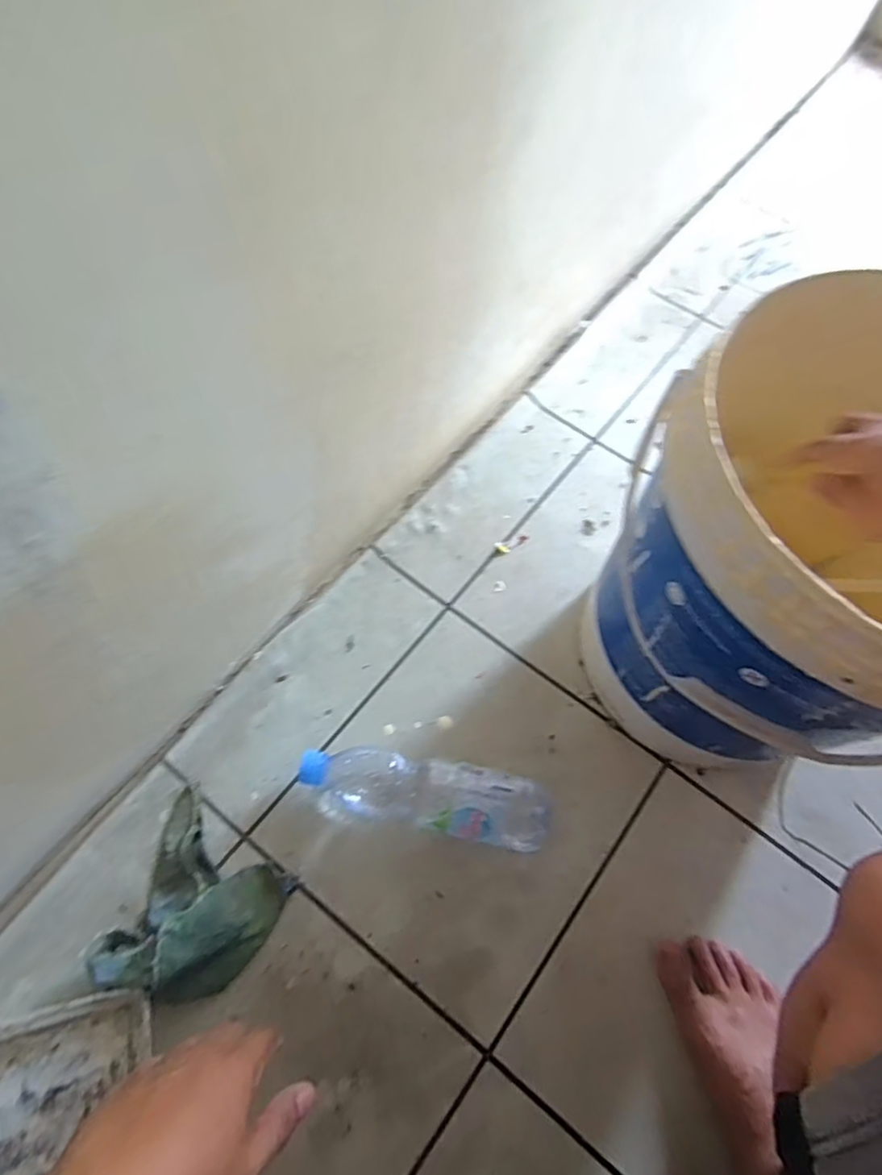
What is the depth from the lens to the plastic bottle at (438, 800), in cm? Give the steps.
Opposite edges: (297, 771), (550, 818)
True size across the view ≈ 24.4 cm
Size in pixels = sqrt((550 - 297)^2 + (818 - 771)^2) = 257 px
Focal length ≈ 620 px
Depth = focal length * true size / size in pixels = 620 * 24.4 / 257 = 58.9 cm
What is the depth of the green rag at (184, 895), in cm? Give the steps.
Opposite edges: (201, 799), (92, 987)
True size across the view ≈ 19.0 cm
Size in pixels = sqrt((201 - 92)^2 + (987 - 799)^2) = 217 px
Depth = focal length * true size / size in pixels = 620 * 19.0 / 217 = 54.3 cm
